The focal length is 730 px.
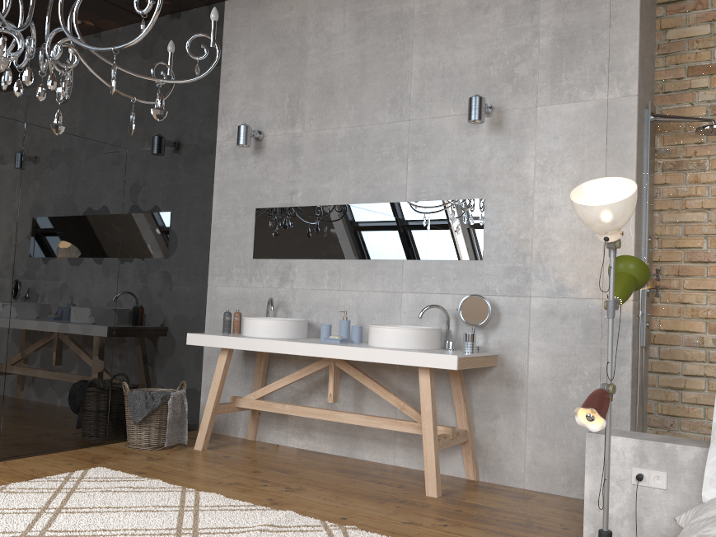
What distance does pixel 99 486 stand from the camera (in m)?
3.83

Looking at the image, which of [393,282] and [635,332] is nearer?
[635,332]

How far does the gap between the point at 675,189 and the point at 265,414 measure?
10.6 ft

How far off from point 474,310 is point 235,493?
1.68m

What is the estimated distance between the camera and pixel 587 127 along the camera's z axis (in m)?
4.12

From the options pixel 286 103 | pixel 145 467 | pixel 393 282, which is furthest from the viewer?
pixel 286 103

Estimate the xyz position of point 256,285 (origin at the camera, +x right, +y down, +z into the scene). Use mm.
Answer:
(-745, 124, 5400)

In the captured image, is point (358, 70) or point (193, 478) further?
point (358, 70)

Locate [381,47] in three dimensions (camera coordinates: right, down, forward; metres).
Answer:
(0.16, -1.50, 4.94)

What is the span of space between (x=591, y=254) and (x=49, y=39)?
9.59 feet

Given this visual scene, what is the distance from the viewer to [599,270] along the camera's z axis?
13.2 ft

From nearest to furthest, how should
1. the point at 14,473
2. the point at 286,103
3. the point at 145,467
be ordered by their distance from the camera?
the point at 14,473 < the point at 145,467 < the point at 286,103

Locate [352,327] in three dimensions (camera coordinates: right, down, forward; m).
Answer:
(-0.04, 0.38, 4.67)

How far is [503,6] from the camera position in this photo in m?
4.46

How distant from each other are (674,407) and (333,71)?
3.21 metres

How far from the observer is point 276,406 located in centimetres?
487

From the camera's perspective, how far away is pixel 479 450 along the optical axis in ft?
14.3

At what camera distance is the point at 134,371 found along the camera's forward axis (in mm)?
5106

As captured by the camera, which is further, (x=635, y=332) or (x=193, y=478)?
(x=193, y=478)

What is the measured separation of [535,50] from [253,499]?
9.84ft

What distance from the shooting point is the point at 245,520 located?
332 centimetres

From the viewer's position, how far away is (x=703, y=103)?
3.21 metres

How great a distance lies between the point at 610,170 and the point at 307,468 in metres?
2.49
